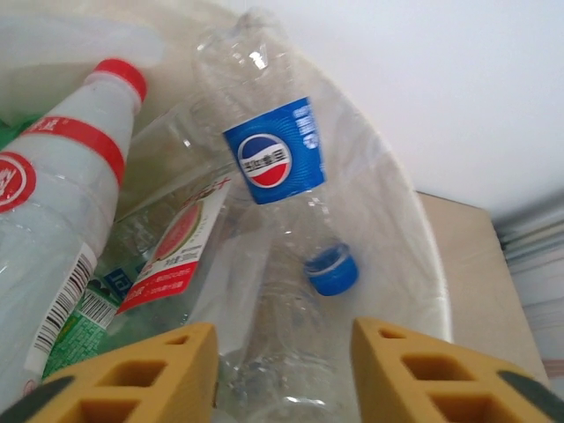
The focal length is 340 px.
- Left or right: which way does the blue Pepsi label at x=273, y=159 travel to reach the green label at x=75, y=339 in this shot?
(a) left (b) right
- (a) left
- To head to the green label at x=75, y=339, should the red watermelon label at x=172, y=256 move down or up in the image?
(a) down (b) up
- (a) down
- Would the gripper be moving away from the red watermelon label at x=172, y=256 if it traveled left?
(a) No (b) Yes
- (a) No
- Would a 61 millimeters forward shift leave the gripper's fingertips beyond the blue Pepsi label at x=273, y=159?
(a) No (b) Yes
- (a) No
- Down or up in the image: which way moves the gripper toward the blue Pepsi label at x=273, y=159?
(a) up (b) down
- (a) up
